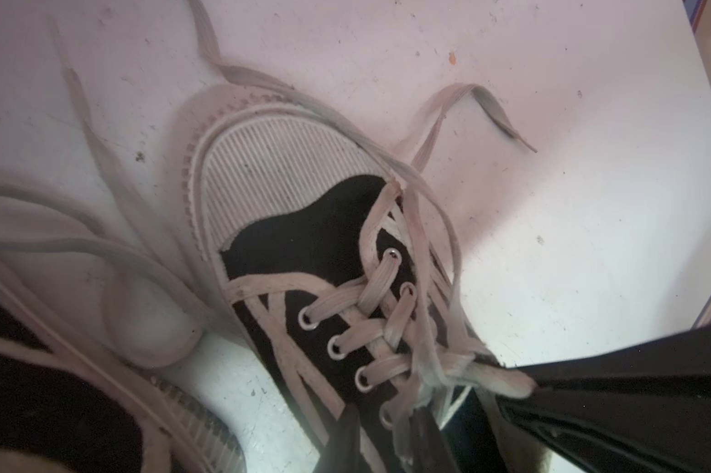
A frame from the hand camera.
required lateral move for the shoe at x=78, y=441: Left
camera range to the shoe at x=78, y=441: 3 in
